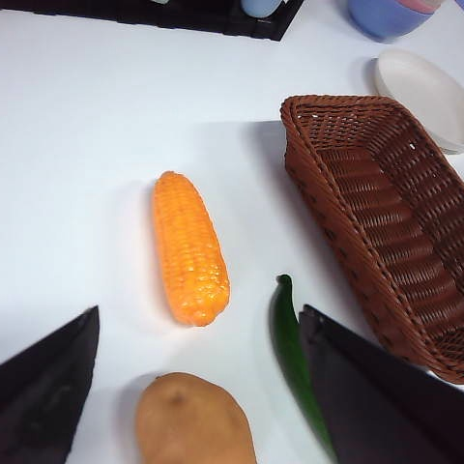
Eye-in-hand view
| required lateral move for the basket at pixel x=418, y=246 | right |
| fingertip-to-potato distance | 0.143 m |
| the basket at pixel x=418, y=246 observed depth | 0.444 m |
| the ridged orange-yellow corn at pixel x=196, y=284 side-to-side offset from the gripper axis | left by 0.003 m |
